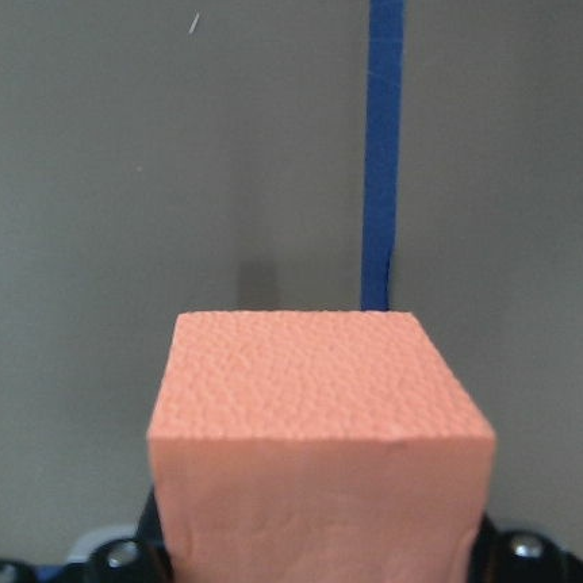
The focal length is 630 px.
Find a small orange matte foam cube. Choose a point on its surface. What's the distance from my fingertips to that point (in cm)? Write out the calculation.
Where the fingertips would meet: at (301, 486), depth ≈ 16.0 cm
Small orange matte foam cube: at (322, 451), depth ≈ 10.3 cm
Ahead = object depth - fingertip depth = 10.3 - 16.0 = -5.7 cm
Right of the fingertips ≈ -0.1 cm
Down from the fingertips ≈ -2.6 cm
Distance = sqrt(ahead^2 + right^2 + down^2) = sqrt((-5.7)^2 + (-0.1)^2 + (-2.6)^2) = 6.3 cm
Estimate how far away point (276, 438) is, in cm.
10.3
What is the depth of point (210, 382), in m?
0.12
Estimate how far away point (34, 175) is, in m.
0.19
